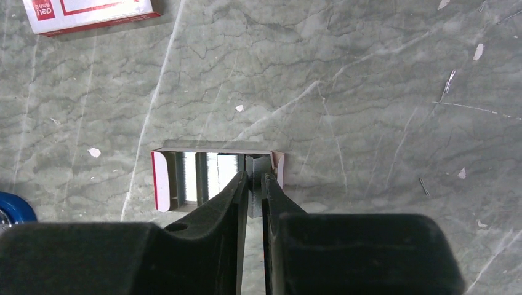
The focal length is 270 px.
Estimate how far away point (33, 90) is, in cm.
16.1
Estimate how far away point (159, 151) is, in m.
0.16
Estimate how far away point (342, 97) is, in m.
0.15
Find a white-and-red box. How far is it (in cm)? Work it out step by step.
Location: (58, 16)
Edges: (28, 18), (151, 18)
Size in pixels = 151 - 28 = 123 px
True size ≈ 6.4 cm
Depth = focal length × true size / size in pixels = 270 × 6.4 / 123 = 14.0 cm
